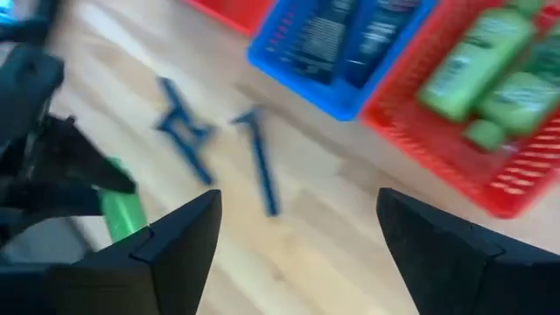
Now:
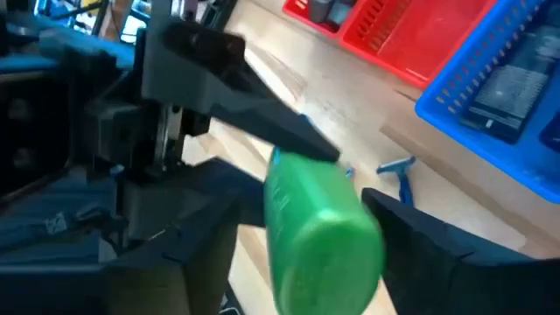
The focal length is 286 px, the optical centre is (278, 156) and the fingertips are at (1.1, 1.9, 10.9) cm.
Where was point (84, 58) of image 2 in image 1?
out of view
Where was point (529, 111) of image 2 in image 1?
[338, 56]
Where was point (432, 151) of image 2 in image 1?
[274, 99]
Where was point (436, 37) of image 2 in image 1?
out of view
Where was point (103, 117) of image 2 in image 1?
out of view
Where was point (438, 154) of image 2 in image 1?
[278, 101]
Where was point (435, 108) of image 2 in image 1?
[266, 57]
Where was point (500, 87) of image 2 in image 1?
[316, 37]
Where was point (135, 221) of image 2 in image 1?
out of view
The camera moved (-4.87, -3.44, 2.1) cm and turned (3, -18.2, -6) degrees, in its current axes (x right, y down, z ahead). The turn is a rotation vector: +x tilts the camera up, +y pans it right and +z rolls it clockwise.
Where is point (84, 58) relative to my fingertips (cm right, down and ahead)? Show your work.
Match in image 1: out of view, so can't triangulate
Estimated depth ≈ 11.9 cm
Right of the camera = (x - centre x) × depth / focal length = (84 - 278) × 11.9 / 286 = -8.1 cm
Down from the camera = (y - centre y) × depth / focal length = (58 - 156) × 11.9 / 286 = -4.1 cm
From the fingertips = (right, down, depth) - fingertips = (-8.1, -4.1, 11.9) - (1.1, 1.9, 10.9) = (-9.2, -6.0, 1.0) cm
Is that point where the fingertips would close? no
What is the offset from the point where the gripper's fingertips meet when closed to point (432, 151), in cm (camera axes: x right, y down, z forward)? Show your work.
Match in image 1: (274, 99)
Lens distortion: small
Without the rotation = (274, 99) rotated by (-3, 18.2, 6) degrees = (373, 117)
Disparity in x = 373 - 432 = -59 px
Pixels from centre = 373 - 278 = 95 px
Depth = (focal length × move right - pixels from centre × move ahead) / disparity = (286 × (-4.87) - 95 × 2.1) / (-59) = (-1392.82 - 199.5) / (-59) = -1592.32 / (-59) = 27.0 cm
Right of the camera = (x - centre x) × depth / focal length = (432 - 278) × 27.0 / 286 = 14.5 cm
Down from the camera = (y - centre y) × depth / focal length = (151 - 156) × 27.0 / 286 = -0.5 cm
From the fingertips = (right, down, depth) - fingertips = (14.5, -0.5, 27.0) - (1.1, 1.9, 10.9) = (13.4, -2.4, 16.1) cm
Is that point where the fingertips would close? no
